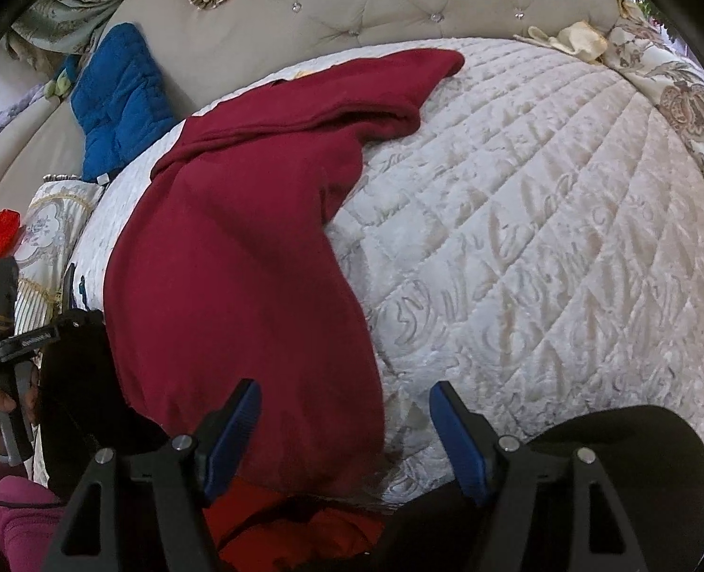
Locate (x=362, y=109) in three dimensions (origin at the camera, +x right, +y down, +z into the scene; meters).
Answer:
(0.009, -0.139, 0.197)

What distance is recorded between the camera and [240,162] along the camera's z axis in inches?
8.81

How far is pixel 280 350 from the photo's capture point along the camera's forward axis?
0.145 m

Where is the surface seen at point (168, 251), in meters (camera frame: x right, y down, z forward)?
(-0.160, -0.033, 0.215)

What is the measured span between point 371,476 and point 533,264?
0.130 meters

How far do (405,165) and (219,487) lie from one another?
0.190 meters

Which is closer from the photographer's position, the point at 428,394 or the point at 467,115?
the point at 428,394

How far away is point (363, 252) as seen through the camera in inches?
5.88

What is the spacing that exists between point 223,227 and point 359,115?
138 millimetres

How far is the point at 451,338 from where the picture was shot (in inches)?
4.80

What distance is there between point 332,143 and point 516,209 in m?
0.131

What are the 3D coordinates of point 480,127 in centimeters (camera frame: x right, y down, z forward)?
(9.3, -11.6, 17.2)

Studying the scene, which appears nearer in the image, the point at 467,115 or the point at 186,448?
the point at 186,448

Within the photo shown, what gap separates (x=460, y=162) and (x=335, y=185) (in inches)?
3.19

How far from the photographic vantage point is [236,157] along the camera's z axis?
0.774ft

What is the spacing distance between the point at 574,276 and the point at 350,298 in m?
0.115

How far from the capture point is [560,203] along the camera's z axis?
0.419ft

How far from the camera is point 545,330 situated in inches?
4.24

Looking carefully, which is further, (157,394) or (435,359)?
(157,394)

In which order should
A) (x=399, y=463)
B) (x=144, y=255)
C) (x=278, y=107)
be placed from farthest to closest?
(x=278, y=107), (x=144, y=255), (x=399, y=463)

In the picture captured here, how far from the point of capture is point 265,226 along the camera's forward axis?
172 mm

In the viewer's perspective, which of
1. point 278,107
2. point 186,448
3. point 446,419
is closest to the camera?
point 186,448

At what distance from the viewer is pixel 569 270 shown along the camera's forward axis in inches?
4.48
